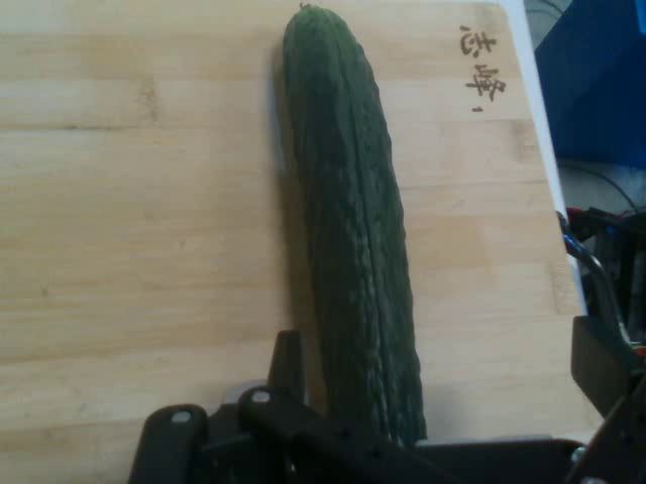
Quick one: depth of the cucumber near <348, 233>? (in mm) Return JSON.
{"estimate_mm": 225}
From where the camera stands, is point <584, 127> or point <119, 144> closer? Return JSON.
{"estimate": "point <119, 144>"}
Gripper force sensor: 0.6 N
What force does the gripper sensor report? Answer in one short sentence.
The gripper force sensor reads 0.6 N.
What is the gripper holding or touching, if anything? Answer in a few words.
Nothing clearly gripped; cucumber between the jaws
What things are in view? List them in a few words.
Cucumber, wooden board, black gripper, blue object, cables
what is distance of point <13, 240> to the camera
(in mm) Return JSON.
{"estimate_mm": 237}
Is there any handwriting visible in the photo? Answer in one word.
Yes
